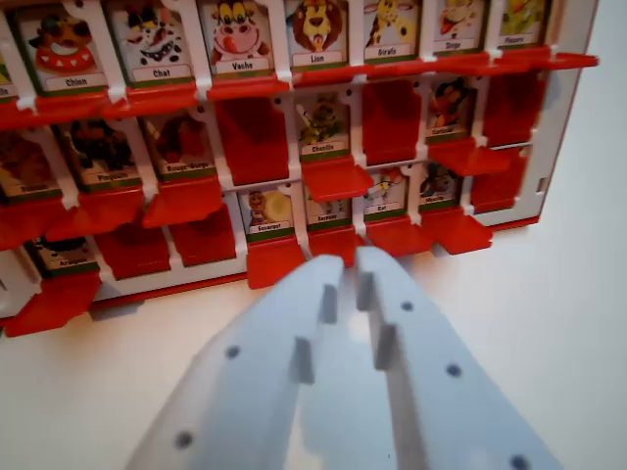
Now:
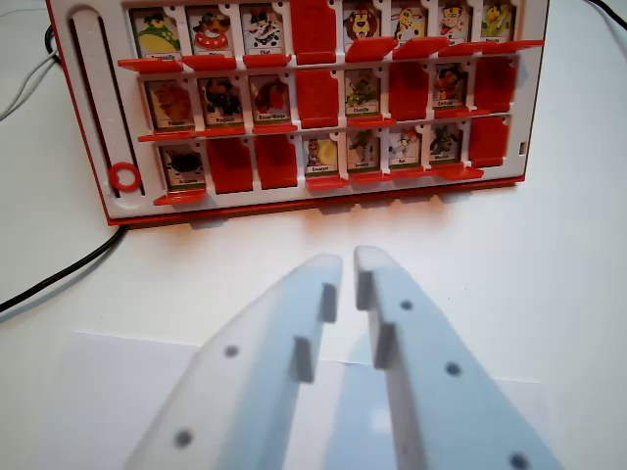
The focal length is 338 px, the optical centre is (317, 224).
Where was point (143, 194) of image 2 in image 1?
[5, 289]
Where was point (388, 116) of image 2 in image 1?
[362, 158]
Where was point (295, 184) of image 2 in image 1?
[233, 256]
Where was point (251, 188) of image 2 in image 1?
[168, 267]
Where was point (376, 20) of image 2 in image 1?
[341, 13]
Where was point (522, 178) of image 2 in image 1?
[537, 220]
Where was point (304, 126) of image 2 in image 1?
[237, 182]
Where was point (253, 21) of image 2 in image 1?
[132, 23]
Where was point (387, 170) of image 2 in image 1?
[361, 227]
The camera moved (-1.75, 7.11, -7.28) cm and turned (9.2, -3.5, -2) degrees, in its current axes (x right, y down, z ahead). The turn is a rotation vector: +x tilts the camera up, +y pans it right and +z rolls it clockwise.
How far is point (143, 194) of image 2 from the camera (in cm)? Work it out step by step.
Match in image 1: (5, 289)
Lens distortion: small
With the camera's turn undone = (5, 289) rotated by (-9.2, 3.5, 2) degrees = (27, 332)
Shift in y = 332 - 194 = 138 px
Pixels from centre = 332 - 224 = 108 px
Depth = (focal length * move down - pixels from centre * move ahead) / shift = (338 * 7.11 - 108 * (-7.28)) / 138 = (2403.18 - (-786.24)) / 138 = 3189.42 / 138 = 23.1 cm
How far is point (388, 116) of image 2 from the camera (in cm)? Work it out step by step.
Match in image 1: (362, 158)
Lens distortion: small
With the camera's turn undone = (362, 158) rotated by (-9.2, 3.5, 2) degrees = (384, 215)
Shift in y = 215 - 116 = 99 px
Pixels from centre = 215 - 224 = -9 px
Depth = (focal length * move down - pixels from centre * move ahead) / shift = (338 * 7.11 - (-9) * (-7.28)) / 99 = (2403.18 - 65.52) / 99 = 2337.66 / 99 = 23.6 cm
